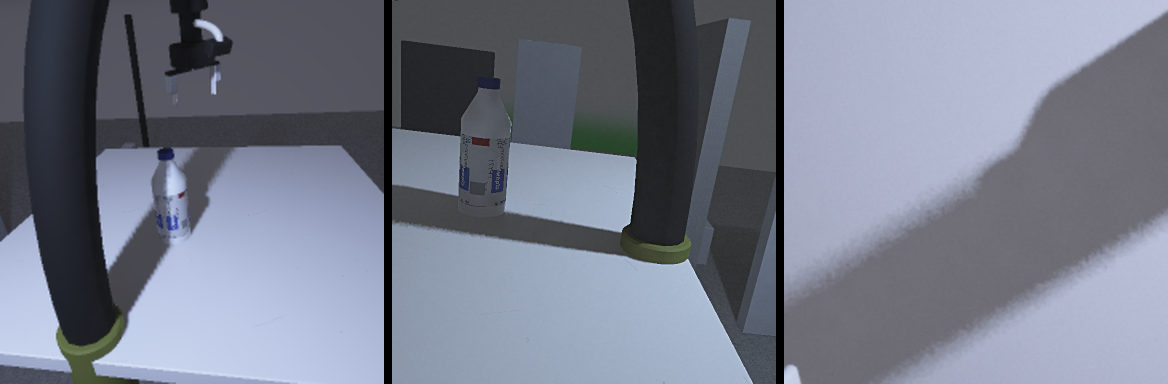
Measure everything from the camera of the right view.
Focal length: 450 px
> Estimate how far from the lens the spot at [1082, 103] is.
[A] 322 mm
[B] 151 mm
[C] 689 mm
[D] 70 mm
A
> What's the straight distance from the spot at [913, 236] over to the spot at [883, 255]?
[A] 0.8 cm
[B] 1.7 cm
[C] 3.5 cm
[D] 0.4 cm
C
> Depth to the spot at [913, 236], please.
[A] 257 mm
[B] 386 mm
B
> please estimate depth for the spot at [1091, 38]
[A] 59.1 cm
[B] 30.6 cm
B
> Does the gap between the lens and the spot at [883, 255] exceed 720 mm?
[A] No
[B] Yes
A
